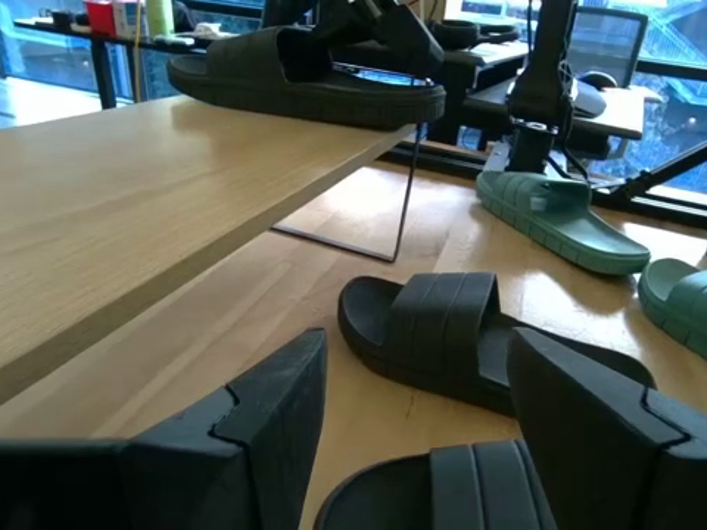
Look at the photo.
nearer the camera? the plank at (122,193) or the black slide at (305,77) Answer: The plank
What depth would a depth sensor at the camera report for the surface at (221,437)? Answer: Approx. 0.061 meters
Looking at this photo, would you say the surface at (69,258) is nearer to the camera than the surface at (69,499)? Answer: No
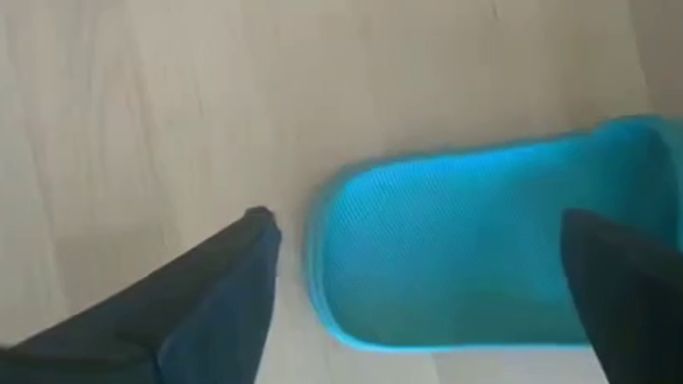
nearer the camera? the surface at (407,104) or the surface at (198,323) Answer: The surface at (198,323)
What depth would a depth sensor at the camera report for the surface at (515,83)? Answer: Approx. 0.251 meters
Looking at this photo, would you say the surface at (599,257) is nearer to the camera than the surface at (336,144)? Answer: Yes
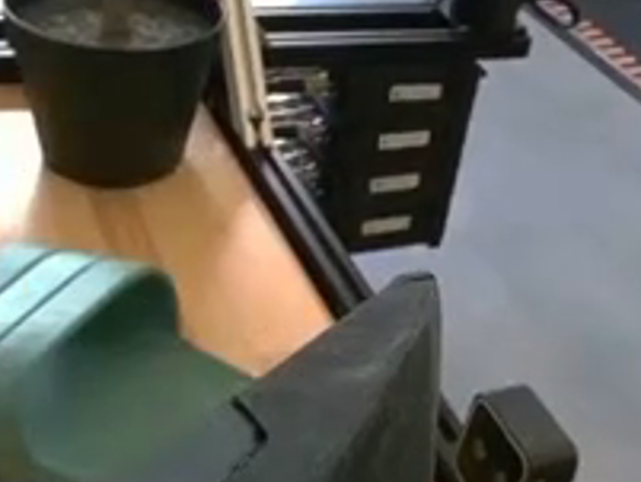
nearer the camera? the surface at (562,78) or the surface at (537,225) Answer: The surface at (537,225)
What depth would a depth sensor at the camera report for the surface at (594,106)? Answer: Approx. 2.695 meters
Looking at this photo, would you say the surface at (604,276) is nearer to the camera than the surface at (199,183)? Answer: No
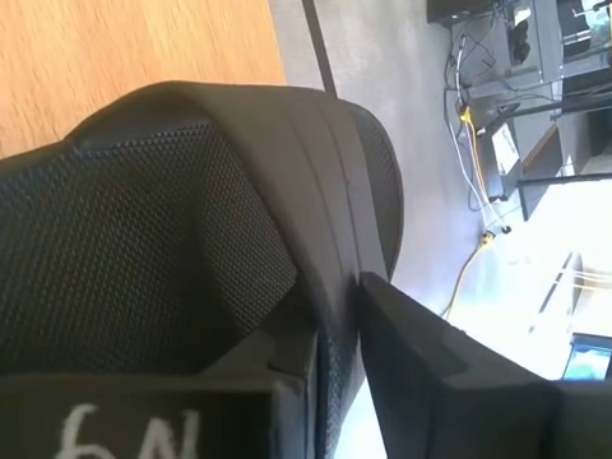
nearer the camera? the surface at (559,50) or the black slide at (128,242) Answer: The black slide at (128,242)
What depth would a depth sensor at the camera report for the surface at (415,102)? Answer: Approx. 2.338 meters
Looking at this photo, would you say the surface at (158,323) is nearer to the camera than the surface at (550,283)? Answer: Yes
